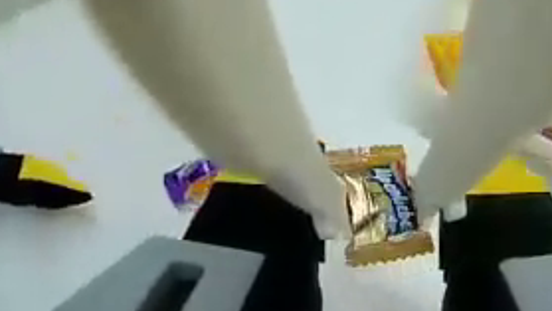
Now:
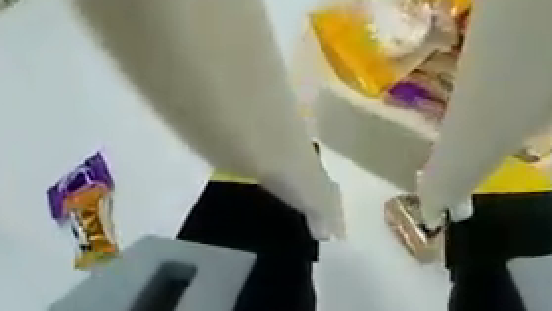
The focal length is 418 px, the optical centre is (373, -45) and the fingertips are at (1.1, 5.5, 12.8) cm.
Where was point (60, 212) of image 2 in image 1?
[181, 197]
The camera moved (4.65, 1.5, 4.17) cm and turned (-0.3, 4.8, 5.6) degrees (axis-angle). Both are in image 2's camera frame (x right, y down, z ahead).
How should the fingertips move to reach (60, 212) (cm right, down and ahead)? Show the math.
Same point in image 1: (181, 197)
Lens distortion: too large to triangulate
Depth by eye ≈ 13.4 cm
Right of the camera ≈ -15.7 cm
Down from the camera ≈ 12.9 cm
From the fingertips = (right, down, depth) − fingertips = (-15.7, 12.9, 13.4) − (1.1, 5.5, 12.8) = (-16.8, 7.4, 0.6) cm
Between the fingers? no
